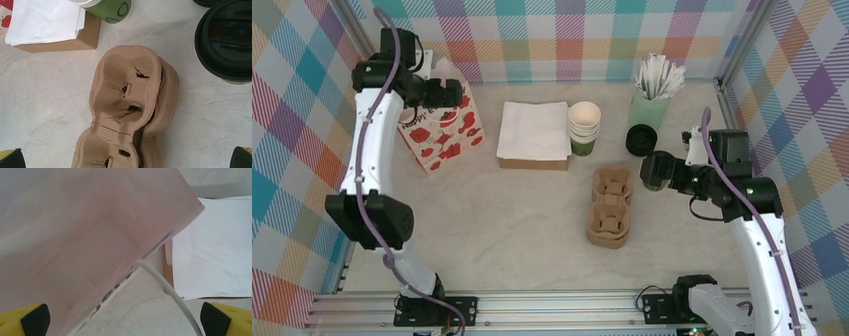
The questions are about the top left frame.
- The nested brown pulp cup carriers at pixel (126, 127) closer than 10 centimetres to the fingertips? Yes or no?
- no
